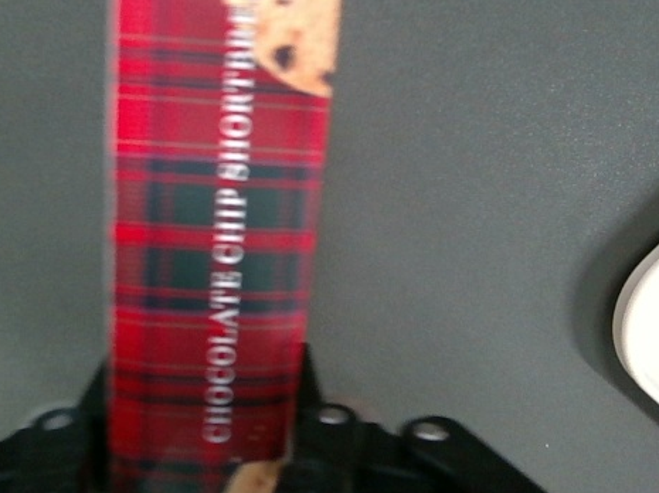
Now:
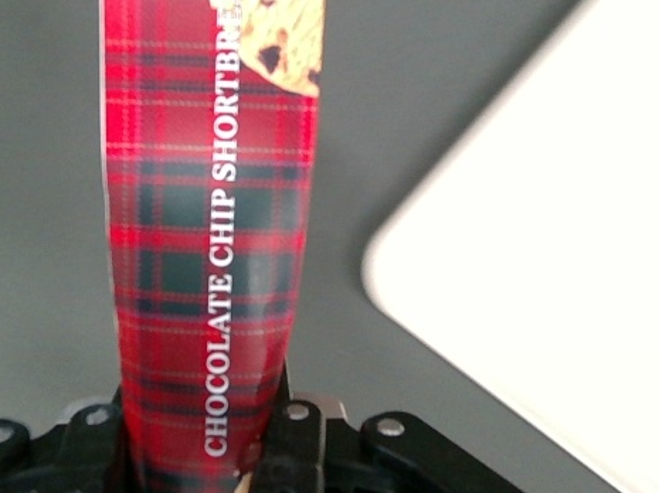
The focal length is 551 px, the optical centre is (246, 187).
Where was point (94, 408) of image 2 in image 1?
on the gripper
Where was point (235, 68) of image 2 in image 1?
moved
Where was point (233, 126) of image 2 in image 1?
moved
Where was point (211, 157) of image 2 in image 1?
moved
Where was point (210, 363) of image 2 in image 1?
moved
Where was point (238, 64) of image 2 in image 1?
moved
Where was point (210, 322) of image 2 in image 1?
moved
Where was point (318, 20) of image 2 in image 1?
moved
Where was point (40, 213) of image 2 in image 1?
[71, 230]
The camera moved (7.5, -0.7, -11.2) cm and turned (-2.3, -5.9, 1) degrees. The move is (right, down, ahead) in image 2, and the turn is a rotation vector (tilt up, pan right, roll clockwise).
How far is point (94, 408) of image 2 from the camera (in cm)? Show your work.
Same point in image 1: it moves with the camera, so can't triangulate
Estimated depth ≈ 11.8 cm
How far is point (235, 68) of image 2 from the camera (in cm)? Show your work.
Same point in image 1: it moved, so can't triangulate
Estimated depth ≈ 9.0 cm
